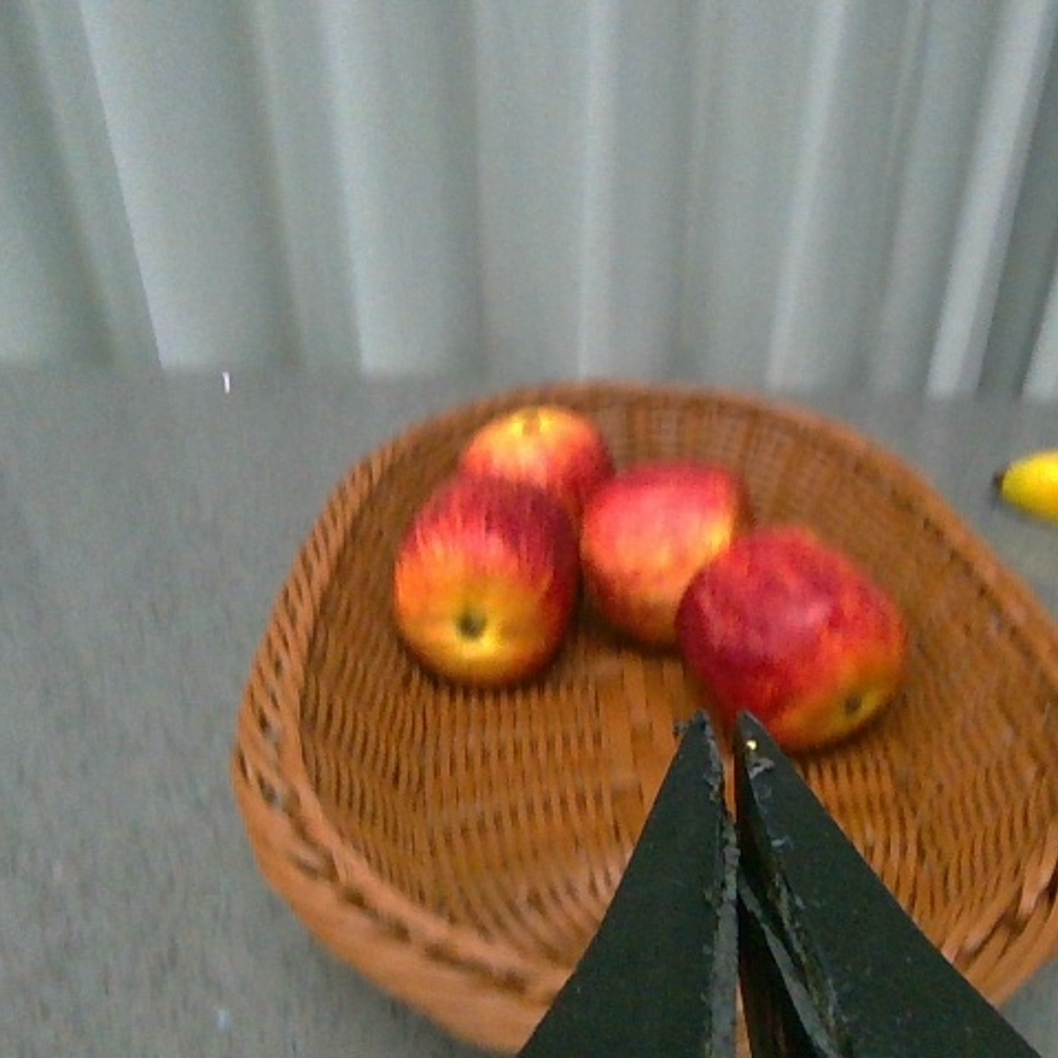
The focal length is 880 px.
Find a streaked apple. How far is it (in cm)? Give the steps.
Position in the image: (790, 633)
Edge pixels: (725, 551), (856, 726)
Apparent size = sqrt((856 - 725)**2 + (726 - 551)**2) = 219 px
Actual size ~ 6.9 cm
Depth = focal length * actual size / apparent size = 880 * 6.9 / 219 = 27.7 cm
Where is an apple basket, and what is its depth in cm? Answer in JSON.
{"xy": [441, 827], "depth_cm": 26.2}
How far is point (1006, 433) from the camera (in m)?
0.59
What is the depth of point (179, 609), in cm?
38.4
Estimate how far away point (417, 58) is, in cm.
56.8
